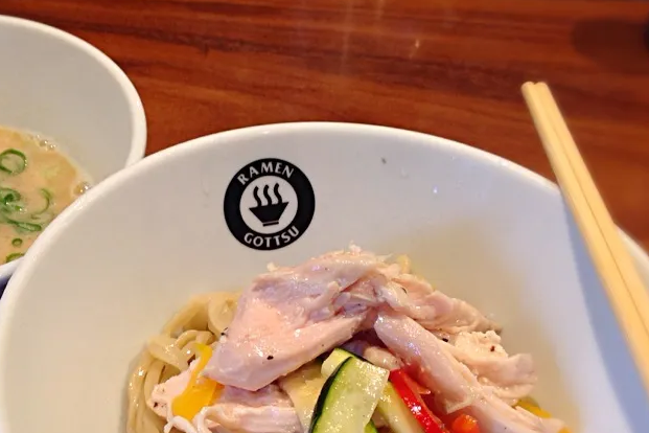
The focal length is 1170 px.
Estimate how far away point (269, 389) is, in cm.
35.5
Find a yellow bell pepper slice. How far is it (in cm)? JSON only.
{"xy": [196, 387], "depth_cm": 36.1}
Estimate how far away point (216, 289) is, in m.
0.407
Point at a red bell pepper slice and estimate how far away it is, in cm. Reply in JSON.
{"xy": [419, 408], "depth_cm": 34.2}
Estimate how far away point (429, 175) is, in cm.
38.7
